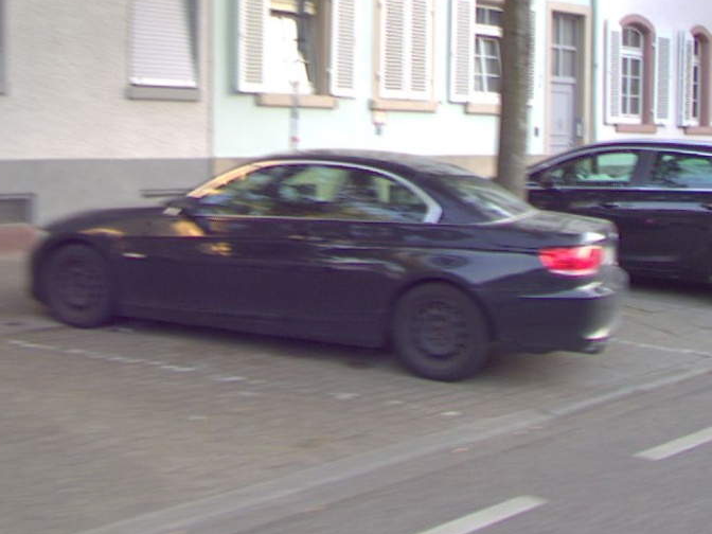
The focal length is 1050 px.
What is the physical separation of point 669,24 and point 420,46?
24.0 ft

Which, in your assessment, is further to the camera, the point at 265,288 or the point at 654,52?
the point at 654,52

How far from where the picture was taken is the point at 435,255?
6.73 meters

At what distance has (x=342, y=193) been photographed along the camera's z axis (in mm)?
7230

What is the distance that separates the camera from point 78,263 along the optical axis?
7.77 metres

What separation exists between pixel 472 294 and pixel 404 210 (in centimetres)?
169

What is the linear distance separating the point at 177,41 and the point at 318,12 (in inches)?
98.9

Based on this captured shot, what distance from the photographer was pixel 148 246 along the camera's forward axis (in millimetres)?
7446

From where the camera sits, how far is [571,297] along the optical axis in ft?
21.8

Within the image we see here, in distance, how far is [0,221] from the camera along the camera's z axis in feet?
35.3

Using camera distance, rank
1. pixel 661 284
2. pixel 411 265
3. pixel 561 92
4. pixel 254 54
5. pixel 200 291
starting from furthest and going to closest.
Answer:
pixel 561 92
pixel 254 54
pixel 661 284
pixel 200 291
pixel 411 265

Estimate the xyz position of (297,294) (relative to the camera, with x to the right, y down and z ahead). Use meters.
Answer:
(-0.40, 0.17, 7.11)

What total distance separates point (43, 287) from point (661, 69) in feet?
50.8

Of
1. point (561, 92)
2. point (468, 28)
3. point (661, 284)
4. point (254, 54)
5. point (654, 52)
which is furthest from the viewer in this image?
point (654, 52)

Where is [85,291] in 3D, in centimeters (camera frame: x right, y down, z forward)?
(-202, 18, 777)

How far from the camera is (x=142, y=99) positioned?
11870mm

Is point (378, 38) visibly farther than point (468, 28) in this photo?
No

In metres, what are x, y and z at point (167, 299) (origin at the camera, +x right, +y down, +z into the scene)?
(-1.35, 0.22, 7.49)

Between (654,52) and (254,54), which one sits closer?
(254,54)

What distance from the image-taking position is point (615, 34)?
19082 millimetres

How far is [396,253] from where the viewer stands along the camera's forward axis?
6.89 meters

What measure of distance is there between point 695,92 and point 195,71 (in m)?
12.5

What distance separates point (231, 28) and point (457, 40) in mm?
4429
